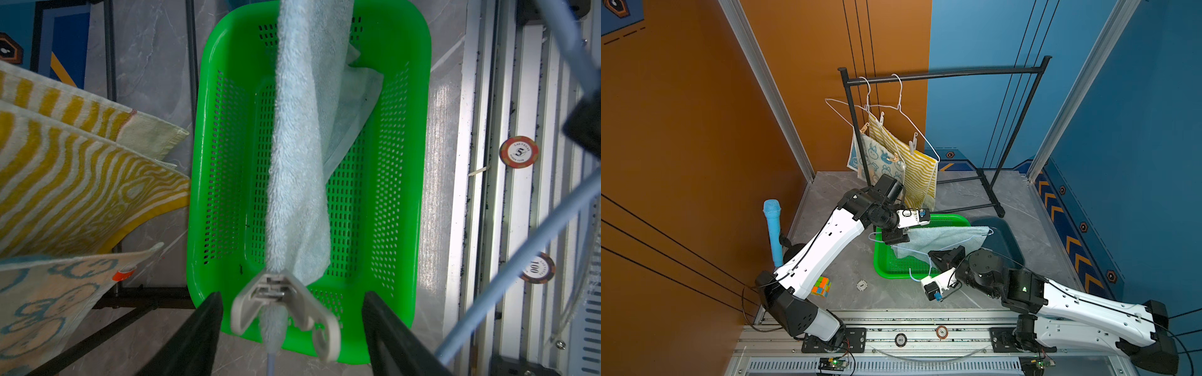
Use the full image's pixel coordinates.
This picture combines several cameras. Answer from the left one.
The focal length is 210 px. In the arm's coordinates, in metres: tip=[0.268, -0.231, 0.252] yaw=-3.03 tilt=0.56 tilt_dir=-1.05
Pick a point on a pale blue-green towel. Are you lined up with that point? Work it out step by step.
Pale blue-green towel: pixel (299, 163)
Going straight down, the gripper lands at: (331, 226)
Error right in the picture ~ -0.002 m
Error up in the picture ~ 0.063 m
Picture right, in the arm's axes = (cos(yaw), sin(yaw)) = (cos(-3.03), sin(-3.03)) = (-0.994, -0.111)
Picture up, in the arm's axes = (-sin(yaw), cos(yaw)) = (0.111, -0.994)
Move = error right * picture right + error up * picture up = -0.002 * (-0.994, -0.111) + 0.063 * (0.111, -0.994) = (0.009, -0.062) m
Goal = tip + move = (0.268, -0.231) + (0.009, -0.062) = (0.277, -0.293) m
Distance to move = sqrt(0.009**2 + (-0.062)**2) = 0.063 m
Lined up (within 0.02 m)? 0.063 >= 0.02, so no
